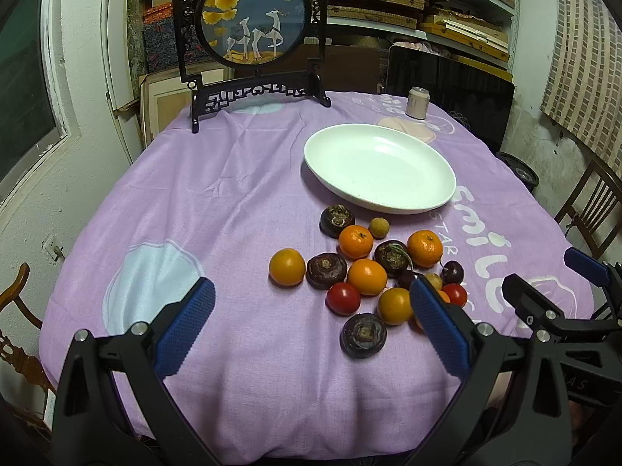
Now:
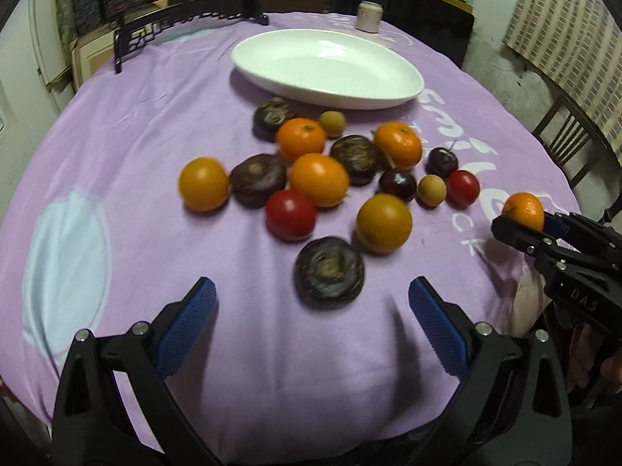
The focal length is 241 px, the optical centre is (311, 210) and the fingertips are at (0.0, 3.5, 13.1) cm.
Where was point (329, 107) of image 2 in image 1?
[378, 213]
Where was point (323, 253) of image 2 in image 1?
[362, 323]
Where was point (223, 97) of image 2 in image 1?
[296, 190]
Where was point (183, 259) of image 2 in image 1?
[266, 315]
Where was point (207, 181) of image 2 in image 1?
[292, 268]
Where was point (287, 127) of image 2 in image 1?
[347, 232]
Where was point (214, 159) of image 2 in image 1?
[297, 254]
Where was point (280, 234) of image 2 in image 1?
[336, 310]
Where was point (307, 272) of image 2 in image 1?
[350, 333]
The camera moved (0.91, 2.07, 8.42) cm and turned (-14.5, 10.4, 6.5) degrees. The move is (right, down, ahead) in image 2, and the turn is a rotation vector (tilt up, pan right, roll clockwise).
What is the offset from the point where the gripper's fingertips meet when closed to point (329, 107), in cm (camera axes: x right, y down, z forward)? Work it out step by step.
In image 1: (378, 213)
Lens distortion: too large to triangulate
Depth ≈ 23.7 cm
Right of the camera ≈ 1.9 cm
Down from the camera ≈ -10.9 cm
From the fingertips = (right, down, depth) − fingertips = (1.9, -10.9, 23.7) − (0.0, 3.5, 13.1) = (1.9, -14.4, 10.6) cm
Between the fingers? no
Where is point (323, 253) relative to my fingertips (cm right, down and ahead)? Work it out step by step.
In image 1: (362, 323)
Lens distortion: small
Corrected for the turn = (362, 323) rotated by (14.5, -10.4, -6.5) degrees = (323, 250)
Disparity in y = 250 − 253 = -3 px, too small to triangulate
Depth ≈ 12.8 cm
Right of the camera = (x − centre x) × depth / focal length = (323 − 311) × 12.8 / 241 = 0.6 cm
Down from the camera = (y − centre y) × depth / focal length = (253 − 210) × 12.8 / 241 = 2.3 cm
From the fingertips = (right, down, depth) − fingertips = (0.6, 2.3, 12.8) − (0.0, 3.5, 13.1) = (0.6, -1.2, -0.3) cm
Between the fingers? maybe
